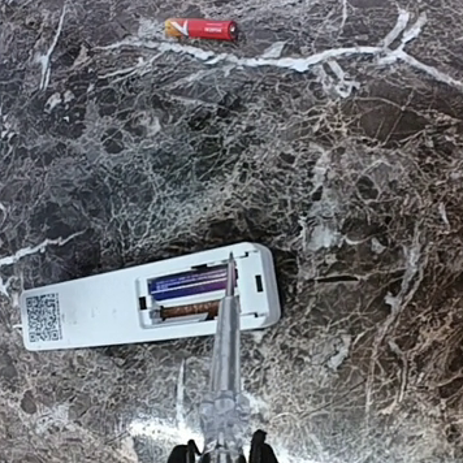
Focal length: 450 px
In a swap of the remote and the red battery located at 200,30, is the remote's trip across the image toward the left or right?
right

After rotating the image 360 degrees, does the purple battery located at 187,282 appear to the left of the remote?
no

